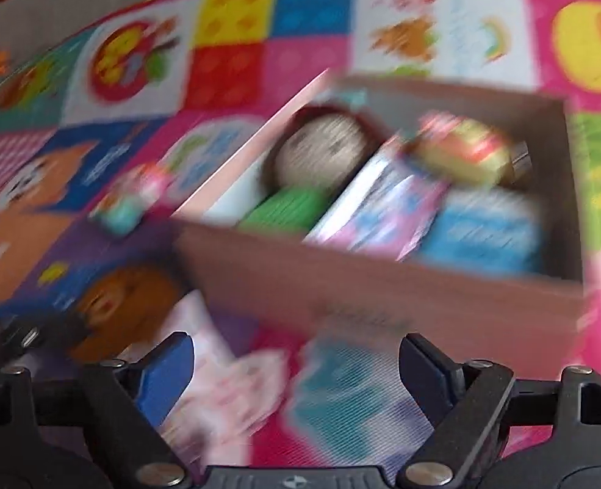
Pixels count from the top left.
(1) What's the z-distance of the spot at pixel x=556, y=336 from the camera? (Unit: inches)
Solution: Around 6.5 in.
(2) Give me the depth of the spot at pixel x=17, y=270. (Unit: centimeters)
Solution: Maybe 31.9 cm.
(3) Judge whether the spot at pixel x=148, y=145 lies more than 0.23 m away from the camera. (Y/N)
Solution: Y
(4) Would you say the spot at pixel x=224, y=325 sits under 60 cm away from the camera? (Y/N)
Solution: Y
